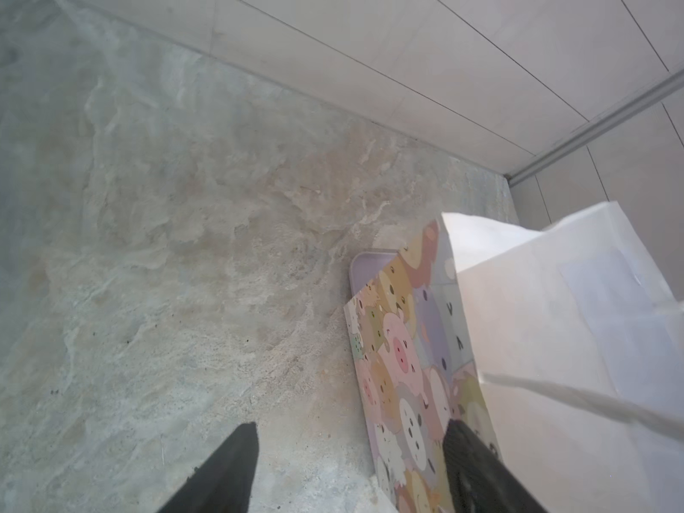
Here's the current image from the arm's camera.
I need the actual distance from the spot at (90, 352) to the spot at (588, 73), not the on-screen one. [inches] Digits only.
34

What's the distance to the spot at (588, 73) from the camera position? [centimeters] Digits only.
55

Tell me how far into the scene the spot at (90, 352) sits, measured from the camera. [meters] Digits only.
0.26

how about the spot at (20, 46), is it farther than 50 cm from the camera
No.

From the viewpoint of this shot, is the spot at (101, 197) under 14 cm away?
No.

